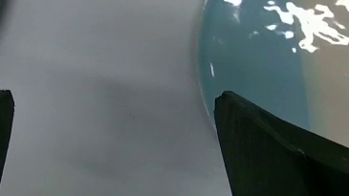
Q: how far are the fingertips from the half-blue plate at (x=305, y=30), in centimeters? about 14.5 cm
